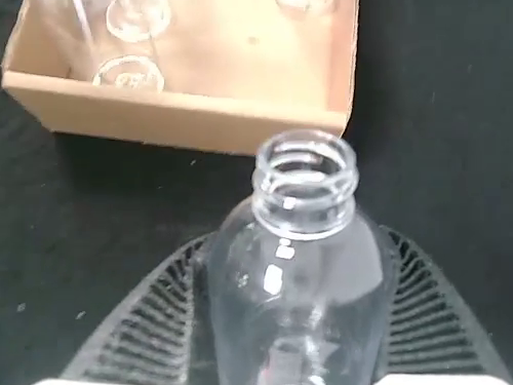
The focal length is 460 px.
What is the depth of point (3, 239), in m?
0.23
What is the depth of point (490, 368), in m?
0.08
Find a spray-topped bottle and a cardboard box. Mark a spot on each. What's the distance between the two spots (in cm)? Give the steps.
Spray-topped bottle: at (104, 21), depth ≈ 27.4 cm
Cardboard box: at (252, 72), depth ≈ 27.1 cm
Gap across the image ≈ 9.2 cm
Depth gap = 27.4 − 27.1 = 0.3 cm
Total distance = √(gap across the image² + depth gap²) = √(9.2² + 0.3²) = 9.2 cm
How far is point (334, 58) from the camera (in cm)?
26.3
